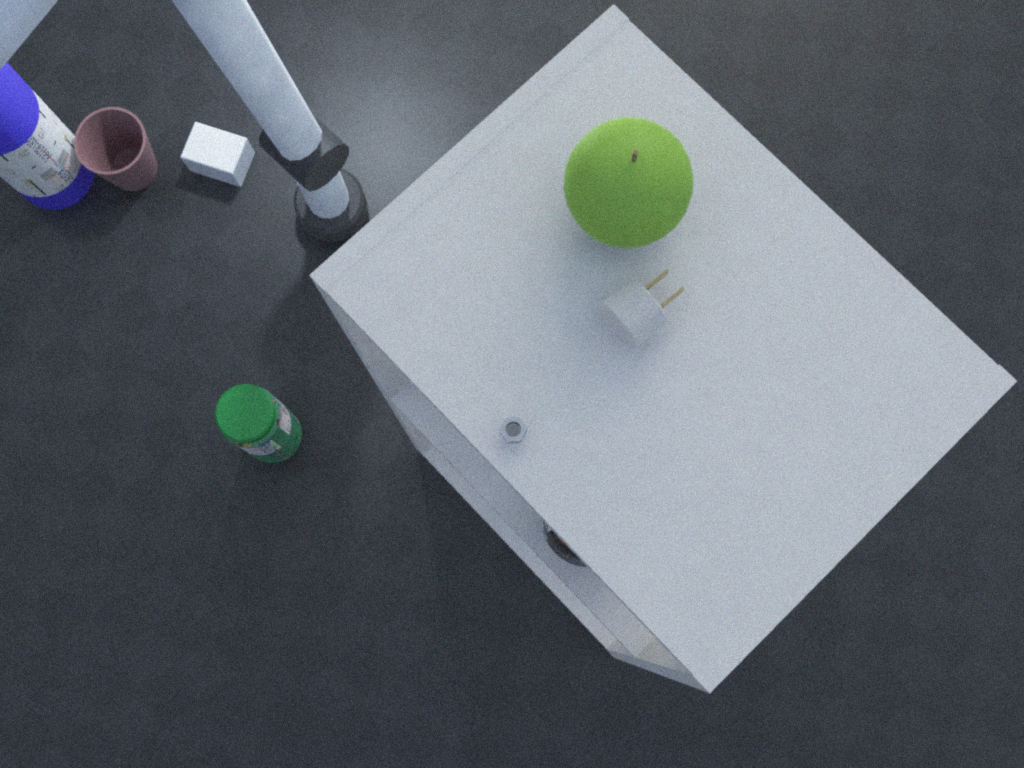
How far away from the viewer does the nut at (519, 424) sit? It's about 61.2 centimeters away.
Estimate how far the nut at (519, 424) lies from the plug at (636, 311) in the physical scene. I get 8.5 centimeters.
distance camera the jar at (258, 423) Somewhere near 113.0 centimeters.
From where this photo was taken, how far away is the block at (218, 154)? About 129.3 centimeters.
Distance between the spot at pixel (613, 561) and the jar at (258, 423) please roughly 60.8 centimeters
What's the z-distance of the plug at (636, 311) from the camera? Somewhere near 60.5 centimeters.
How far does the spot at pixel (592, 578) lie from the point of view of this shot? The camera is 91.3 centimeters from the spot at pixel (592, 578).
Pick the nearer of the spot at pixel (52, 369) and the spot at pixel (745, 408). Looks like the spot at pixel (745, 408).
